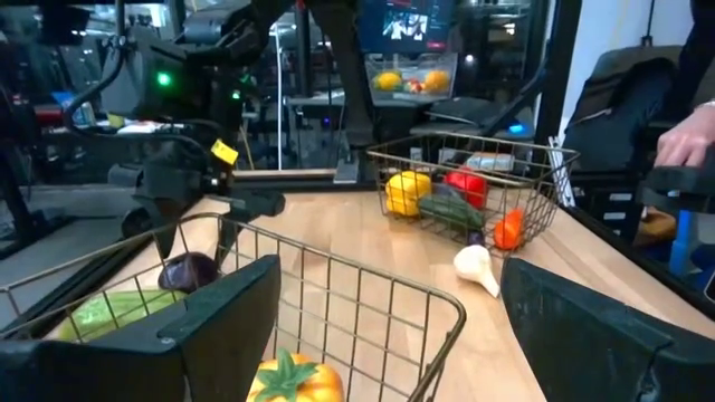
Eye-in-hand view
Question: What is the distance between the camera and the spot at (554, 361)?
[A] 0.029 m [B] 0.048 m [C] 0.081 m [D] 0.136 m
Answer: C

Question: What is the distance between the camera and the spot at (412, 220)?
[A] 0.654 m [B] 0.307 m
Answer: A

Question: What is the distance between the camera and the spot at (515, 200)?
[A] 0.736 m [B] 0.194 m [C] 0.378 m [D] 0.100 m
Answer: A

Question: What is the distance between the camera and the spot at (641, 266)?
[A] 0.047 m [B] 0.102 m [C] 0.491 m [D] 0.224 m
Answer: C

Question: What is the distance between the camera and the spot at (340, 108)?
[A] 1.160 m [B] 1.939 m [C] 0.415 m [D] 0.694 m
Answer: A

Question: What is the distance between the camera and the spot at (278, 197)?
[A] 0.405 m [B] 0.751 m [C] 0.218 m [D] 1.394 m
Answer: A

